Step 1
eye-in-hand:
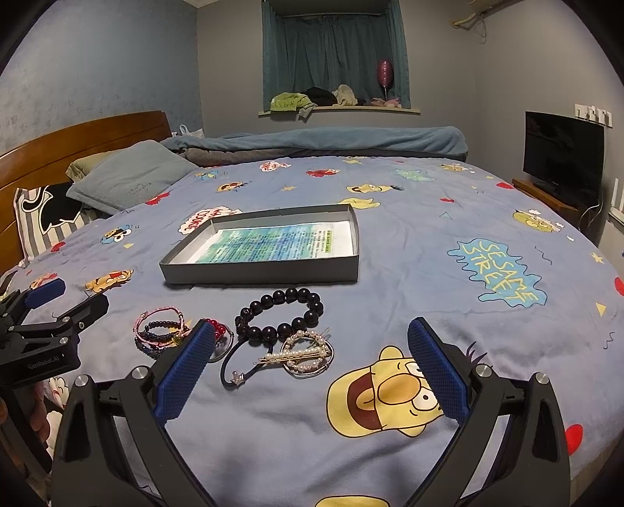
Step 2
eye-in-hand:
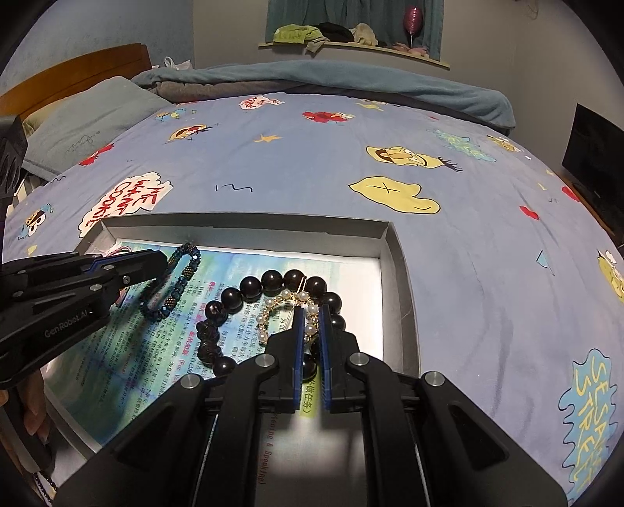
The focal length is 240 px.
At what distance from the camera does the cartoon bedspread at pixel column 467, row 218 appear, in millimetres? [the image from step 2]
220mm.
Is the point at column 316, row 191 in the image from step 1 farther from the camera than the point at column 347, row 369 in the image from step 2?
Yes.
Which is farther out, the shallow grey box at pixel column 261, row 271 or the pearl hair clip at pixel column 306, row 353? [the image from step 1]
The shallow grey box.
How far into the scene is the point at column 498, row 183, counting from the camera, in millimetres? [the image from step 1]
643mm.
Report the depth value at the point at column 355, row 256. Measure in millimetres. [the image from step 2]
173mm.
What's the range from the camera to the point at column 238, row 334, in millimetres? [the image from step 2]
137mm.
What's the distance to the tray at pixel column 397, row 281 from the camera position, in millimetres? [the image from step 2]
133mm.
